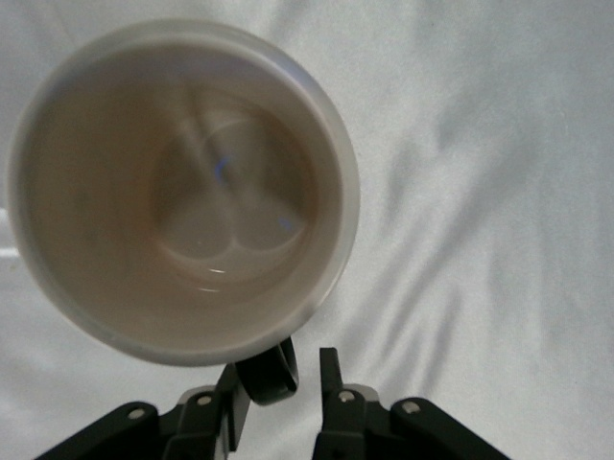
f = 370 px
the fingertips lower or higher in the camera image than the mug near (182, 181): lower
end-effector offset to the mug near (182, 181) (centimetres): left: 5, up: 8, forward: 3
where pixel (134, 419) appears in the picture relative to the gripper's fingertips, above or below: below
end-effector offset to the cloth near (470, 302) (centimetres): right: 10, up: 2, forward: 4
